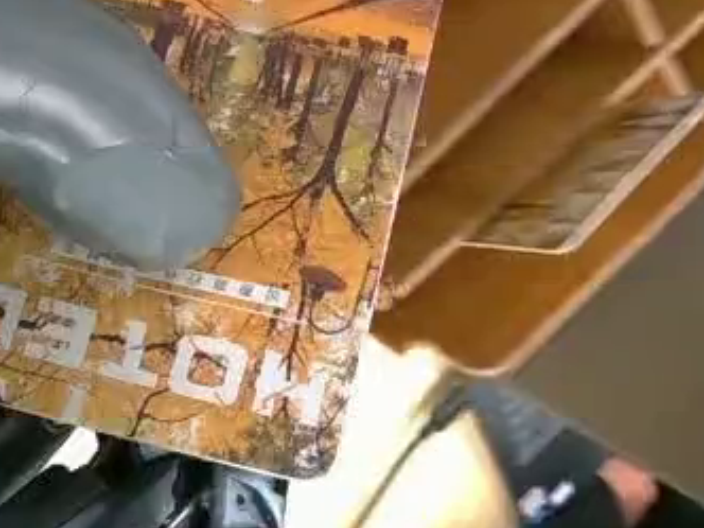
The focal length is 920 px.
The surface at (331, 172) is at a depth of 0.125 m.
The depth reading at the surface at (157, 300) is 0.119 m.
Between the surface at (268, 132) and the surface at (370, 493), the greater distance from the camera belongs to the surface at (370, 493).
